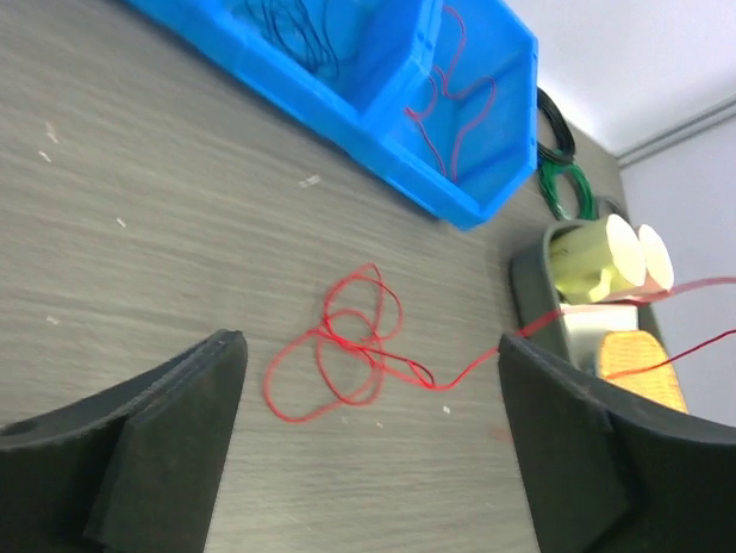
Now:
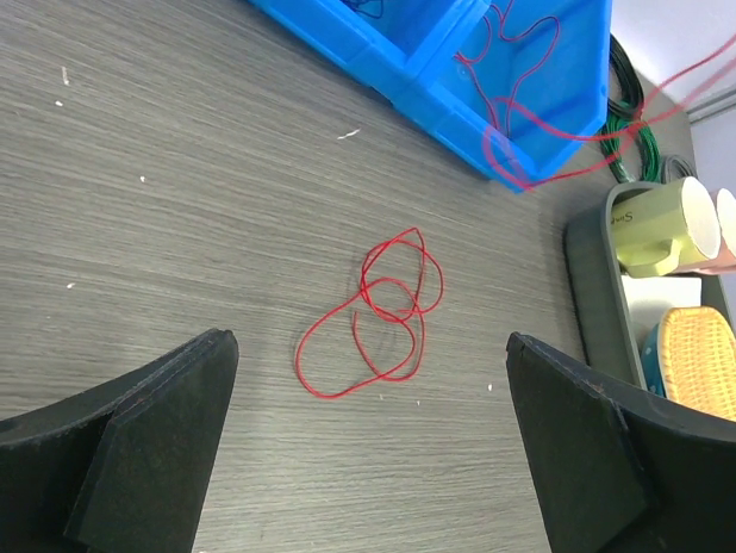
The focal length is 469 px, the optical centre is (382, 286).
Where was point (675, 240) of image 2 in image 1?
[605, 270]
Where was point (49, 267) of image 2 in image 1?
[32, 303]
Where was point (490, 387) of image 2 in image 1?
[445, 410]
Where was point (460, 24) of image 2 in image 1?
[405, 86]
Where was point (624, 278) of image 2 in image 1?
[564, 306]
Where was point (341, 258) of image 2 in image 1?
[304, 292]
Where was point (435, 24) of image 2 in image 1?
[383, 86]
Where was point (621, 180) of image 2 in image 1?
[559, 218]
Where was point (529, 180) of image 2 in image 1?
[474, 220]
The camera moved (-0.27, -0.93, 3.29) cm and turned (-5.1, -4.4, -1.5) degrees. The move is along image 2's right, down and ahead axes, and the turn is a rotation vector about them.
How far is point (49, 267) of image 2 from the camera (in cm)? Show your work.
In image 1: (32, 303)
Lens distortion: small
With the camera's turn undone = (32, 303) rotated by (5.1, 4.4, 1.5) degrees = (85, 253)
Shift in x = 85 - 49 = 36 px
Pixels from centre = 85 - 382 = -297 px
Depth = (focal length * move right - pixels from centre * move ahead) / shift = (469 * (-0.27) - (-297) * 3.29) / 36 = (-126.63 - (-977.13)) / 36 = 850.5 / 36 = 23.6 cm
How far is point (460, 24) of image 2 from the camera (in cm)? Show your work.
In image 1: (405, 86)
Lens distortion: small
With the camera's turn undone = (405, 86) rotated by (5.1, 4.4, 1.5) degrees = (449, 34)
Shift in x = 449 - 460 = -11 px
Pixels from centre = 449 - 382 = 67 px
Depth = (focal length * move right - pixels from centre * move ahead) / shift = (469 * (-0.27) - 67 * 3.29) / (-11) = (-126.63 - 220.43) / (-11) = -347.06 / (-11) = 31.6 cm
